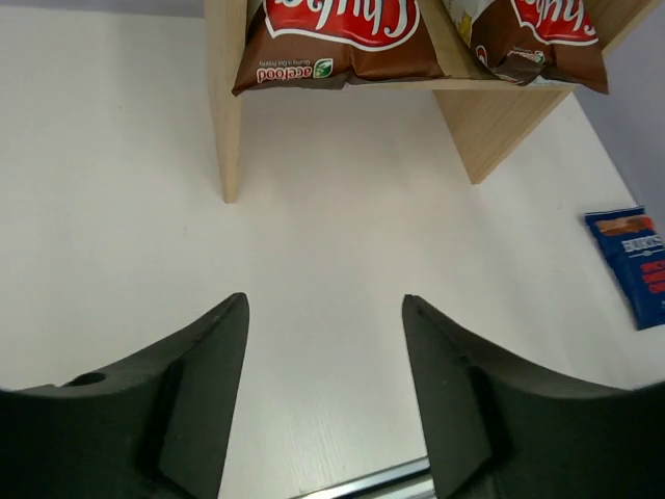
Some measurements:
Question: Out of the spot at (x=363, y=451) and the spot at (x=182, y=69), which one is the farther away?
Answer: spot at (x=182, y=69)

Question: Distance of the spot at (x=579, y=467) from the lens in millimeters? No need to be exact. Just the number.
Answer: 53

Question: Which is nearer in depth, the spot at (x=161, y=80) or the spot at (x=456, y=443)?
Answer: spot at (x=456, y=443)

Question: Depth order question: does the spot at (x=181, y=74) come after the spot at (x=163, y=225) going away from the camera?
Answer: yes

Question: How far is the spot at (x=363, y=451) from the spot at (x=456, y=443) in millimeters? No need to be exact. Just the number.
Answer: 396

